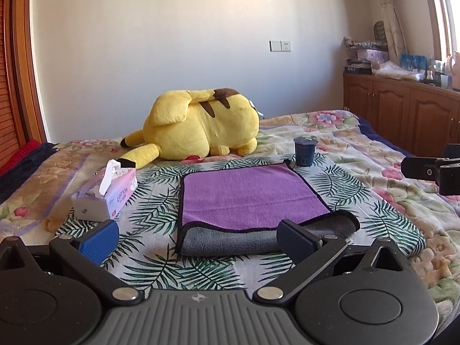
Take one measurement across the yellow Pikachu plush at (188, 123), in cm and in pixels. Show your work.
Actual span ≈ 21.6 cm
Edge pixels: (184, 90), (192, 155)
Span in pixels = sqrt((192 - 184)^2 + (155 - 90)^2) = 65 px
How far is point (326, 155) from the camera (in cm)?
72.6
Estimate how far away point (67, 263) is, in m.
0.072
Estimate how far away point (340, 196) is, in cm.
46.4
